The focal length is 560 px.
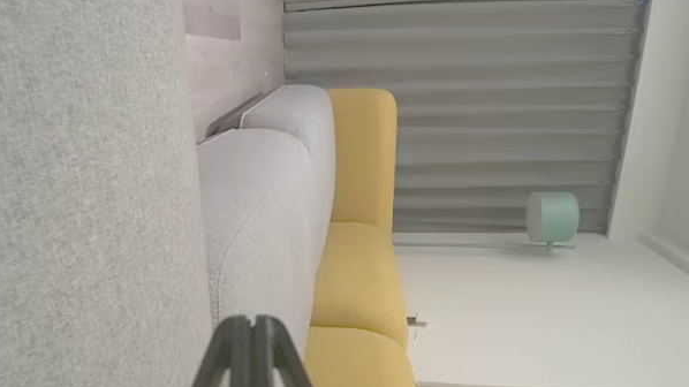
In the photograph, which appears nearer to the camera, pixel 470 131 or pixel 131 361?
pixel 131 361

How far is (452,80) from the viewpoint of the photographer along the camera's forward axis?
3717 mm

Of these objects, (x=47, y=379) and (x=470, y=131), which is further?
(x=470, y=131)

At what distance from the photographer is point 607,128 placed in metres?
3.802

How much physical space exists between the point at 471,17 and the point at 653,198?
158.4 centimetres

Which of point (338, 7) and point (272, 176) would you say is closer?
point (272, 176)

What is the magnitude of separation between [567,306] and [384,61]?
180.6 centimetres

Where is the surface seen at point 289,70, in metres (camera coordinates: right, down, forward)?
(-0.355, -0.759, 3.681)

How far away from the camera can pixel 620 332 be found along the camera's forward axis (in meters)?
2.542

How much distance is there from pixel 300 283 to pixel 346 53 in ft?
9.010

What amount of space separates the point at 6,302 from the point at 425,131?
370.3 centimetres

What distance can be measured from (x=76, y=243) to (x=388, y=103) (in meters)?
2.889

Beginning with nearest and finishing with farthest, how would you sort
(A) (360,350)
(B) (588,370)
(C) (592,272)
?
1. (A) (360,350)
2. (B) (588,370)
3. (C) (592,272)

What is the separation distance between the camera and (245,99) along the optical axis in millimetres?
2417

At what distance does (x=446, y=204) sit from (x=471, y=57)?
90.5 centimetres

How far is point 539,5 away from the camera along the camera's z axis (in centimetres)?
364.0

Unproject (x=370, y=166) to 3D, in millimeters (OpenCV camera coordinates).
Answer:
(121, -130, 2977)

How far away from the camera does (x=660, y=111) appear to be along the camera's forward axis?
3713mm

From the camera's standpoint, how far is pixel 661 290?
301.7cm

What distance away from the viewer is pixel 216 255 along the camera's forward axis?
643 mm

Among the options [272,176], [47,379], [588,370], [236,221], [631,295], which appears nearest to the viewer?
[47,379]

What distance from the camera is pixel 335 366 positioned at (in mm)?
1529

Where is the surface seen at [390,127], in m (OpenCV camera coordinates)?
(0.216, -0.325, 3.020)
